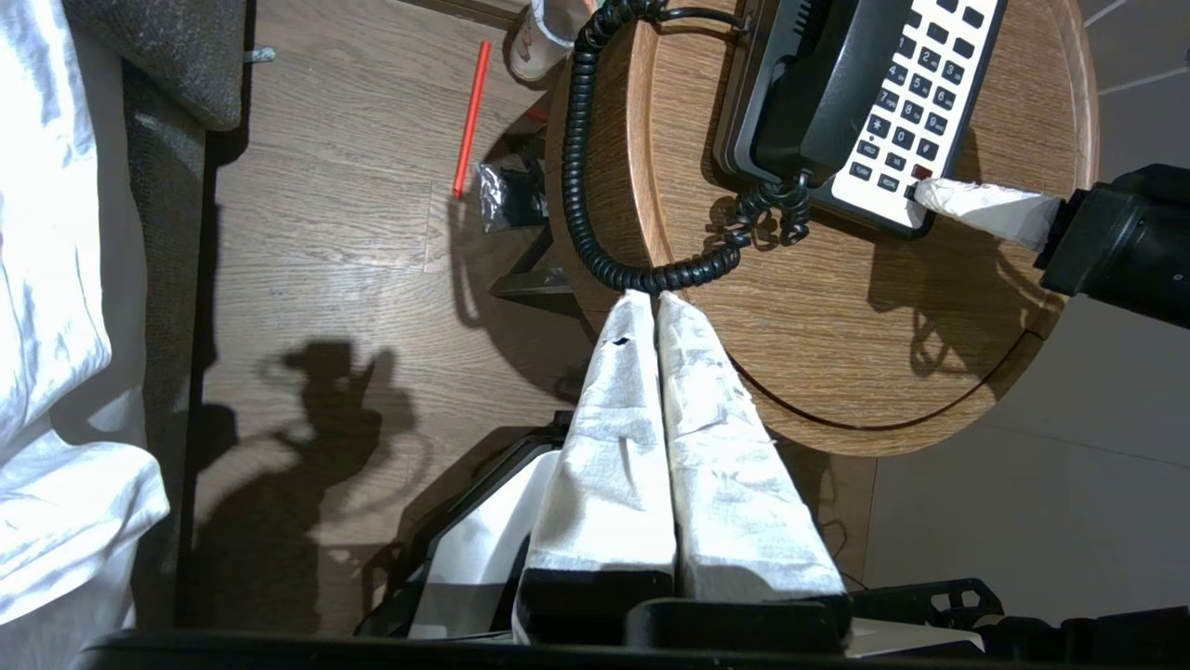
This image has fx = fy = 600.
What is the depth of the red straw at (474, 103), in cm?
90.9
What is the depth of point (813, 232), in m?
0.381
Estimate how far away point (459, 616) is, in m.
0.653
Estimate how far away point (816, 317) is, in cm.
38.7
